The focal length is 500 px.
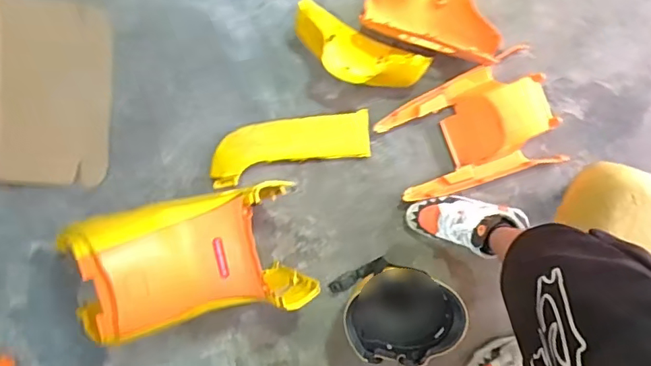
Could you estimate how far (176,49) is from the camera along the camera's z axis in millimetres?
1191

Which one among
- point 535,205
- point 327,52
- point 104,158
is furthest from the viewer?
point 104,158

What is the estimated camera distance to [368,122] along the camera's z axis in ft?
3.746

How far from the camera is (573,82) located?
1.109 m

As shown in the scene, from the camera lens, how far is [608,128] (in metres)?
1.128

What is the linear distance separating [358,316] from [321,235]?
0.694 ft

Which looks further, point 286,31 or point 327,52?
point 286,31

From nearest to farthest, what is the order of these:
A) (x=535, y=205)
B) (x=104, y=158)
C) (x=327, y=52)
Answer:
(x=327, y=52) → (x=535, y=205) → (x=104, y=158)

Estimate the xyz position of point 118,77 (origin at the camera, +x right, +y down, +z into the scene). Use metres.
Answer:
(-0.491, -0.251, 1.194)

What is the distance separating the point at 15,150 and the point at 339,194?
78.1 cm

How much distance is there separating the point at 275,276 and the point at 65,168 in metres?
0.592

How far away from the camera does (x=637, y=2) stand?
1076mm

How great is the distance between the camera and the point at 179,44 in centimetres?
118.7

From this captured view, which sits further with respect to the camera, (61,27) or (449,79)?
(61,27)

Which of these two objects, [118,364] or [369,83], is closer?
[369,83]

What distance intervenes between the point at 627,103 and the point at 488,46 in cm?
34.1

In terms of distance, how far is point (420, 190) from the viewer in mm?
1161

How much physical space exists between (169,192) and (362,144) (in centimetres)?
47.9

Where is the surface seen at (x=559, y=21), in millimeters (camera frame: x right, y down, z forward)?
(511, -352, 1100)

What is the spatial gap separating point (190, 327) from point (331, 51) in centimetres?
74.3

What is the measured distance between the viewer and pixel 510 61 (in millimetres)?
1123

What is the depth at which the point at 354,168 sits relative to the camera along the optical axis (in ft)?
3.883

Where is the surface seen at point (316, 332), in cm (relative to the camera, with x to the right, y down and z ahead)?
(-2.2, 36.8, 124.4)
